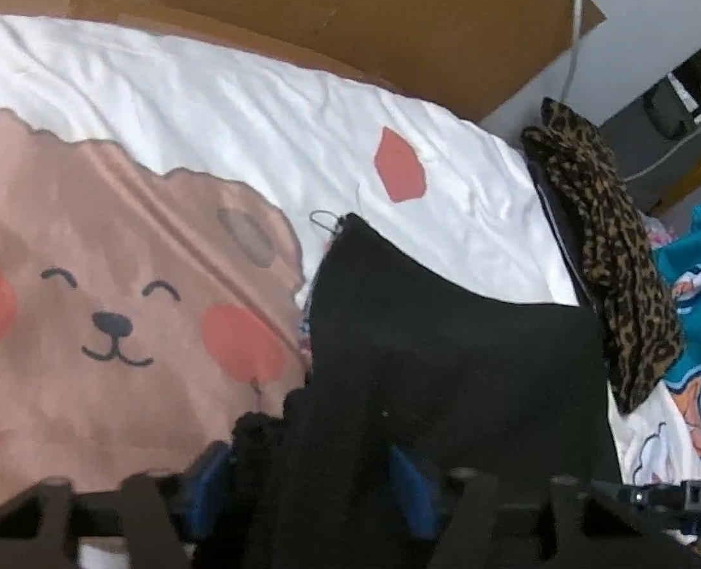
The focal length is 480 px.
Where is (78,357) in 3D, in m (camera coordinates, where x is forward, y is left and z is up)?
(0.150, 0.099, -0.025)

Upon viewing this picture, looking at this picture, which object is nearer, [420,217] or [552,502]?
[552,502]

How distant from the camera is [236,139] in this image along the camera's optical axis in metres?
0.27

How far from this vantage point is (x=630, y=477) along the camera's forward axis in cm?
37.8

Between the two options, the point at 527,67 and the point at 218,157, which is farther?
the point at 527,67

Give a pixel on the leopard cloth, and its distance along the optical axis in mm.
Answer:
[616,271], 414 mm

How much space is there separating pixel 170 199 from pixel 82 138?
5.6cm

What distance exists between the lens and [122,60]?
0.24 metres

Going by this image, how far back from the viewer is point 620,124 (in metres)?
0.82

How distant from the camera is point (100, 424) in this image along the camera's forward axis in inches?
5.66

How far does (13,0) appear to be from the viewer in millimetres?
246

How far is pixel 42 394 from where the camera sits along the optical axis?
0.443ft

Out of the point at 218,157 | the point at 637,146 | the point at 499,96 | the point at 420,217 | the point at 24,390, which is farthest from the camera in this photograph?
the point at 637,146

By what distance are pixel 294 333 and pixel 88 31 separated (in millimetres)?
240

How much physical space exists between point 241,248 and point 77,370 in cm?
10.1

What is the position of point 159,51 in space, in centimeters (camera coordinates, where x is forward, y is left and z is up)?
(27.2, 12.3, 16.0)

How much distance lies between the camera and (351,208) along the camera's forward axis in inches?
11.70

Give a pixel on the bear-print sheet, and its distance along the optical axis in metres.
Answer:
(185,100), 0.258 metres

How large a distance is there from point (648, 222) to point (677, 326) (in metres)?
0.53

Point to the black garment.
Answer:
(442, 349)
